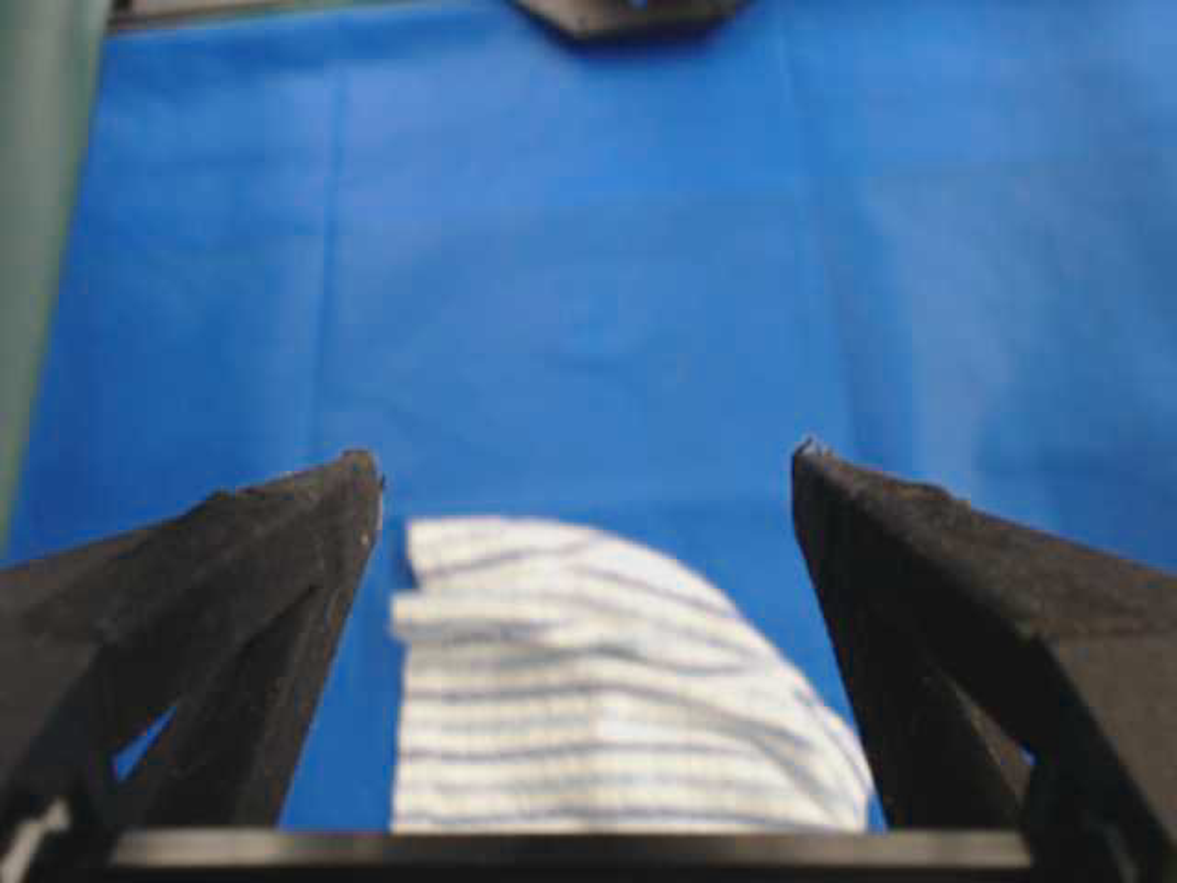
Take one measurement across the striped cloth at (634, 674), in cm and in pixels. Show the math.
Actual size ≈ 17.6 cm
Edge pixels: (405, 674), (800, 674)
Size in pixels = 800 − 405 = 395 px
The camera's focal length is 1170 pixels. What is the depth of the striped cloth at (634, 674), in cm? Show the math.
Distance = focal length × actual size / size in pixels = 1170 × 17.6 / 395 = 52.1 cm
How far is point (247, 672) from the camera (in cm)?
13.6
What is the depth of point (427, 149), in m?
0.689
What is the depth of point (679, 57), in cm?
70.5
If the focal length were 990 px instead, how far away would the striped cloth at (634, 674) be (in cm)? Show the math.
Distance = focal length × actual size / size in pixels = 990 × 17.6 / 395 = 44.1 cm
